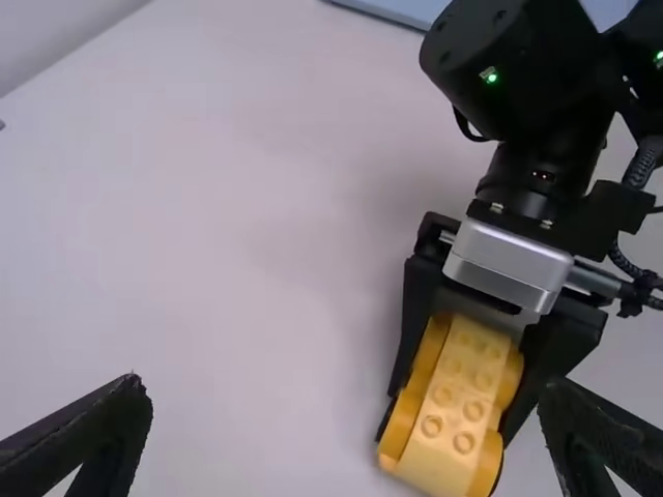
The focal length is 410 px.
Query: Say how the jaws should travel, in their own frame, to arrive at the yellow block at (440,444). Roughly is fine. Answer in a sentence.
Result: Measured from the fingertips in the gripper frame, the yellow block at (440,444) lies 0.05 m right, 0.10 m down and 0.06 m forward.
